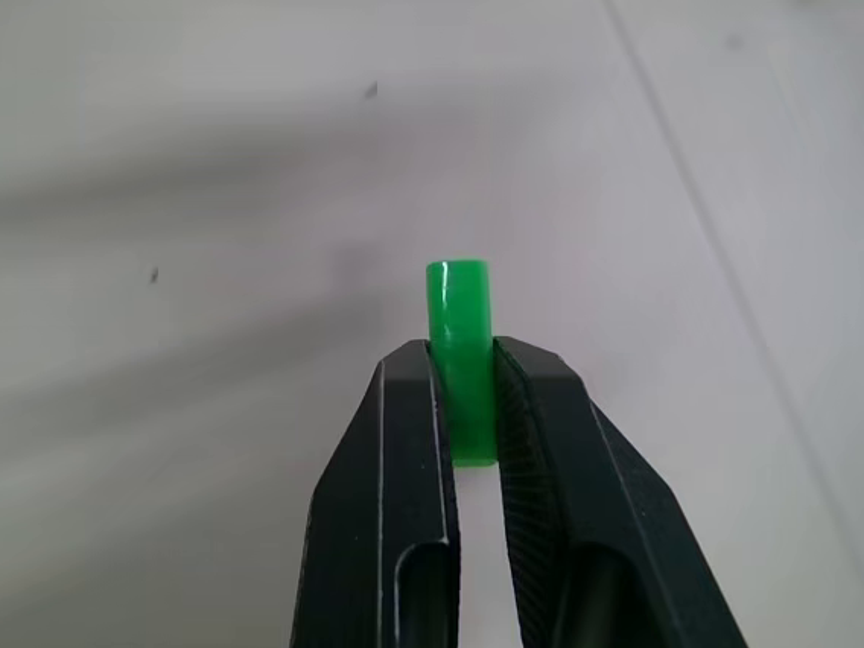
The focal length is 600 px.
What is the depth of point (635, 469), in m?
0.067
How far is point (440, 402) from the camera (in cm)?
7.7
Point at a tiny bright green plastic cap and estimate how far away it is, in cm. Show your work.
Position in the image: (461, 347)
Edges: (457, 260), (465, 465)
Apparent size = √((465 - 457)² + (465 - 260)²) = 205 px
Physical size ≈ 3.4 cm
Depth = focal length · physical size / apparent size = 600 · 3.4 / 205 = 10.0 cm
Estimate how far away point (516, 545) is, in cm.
7.5
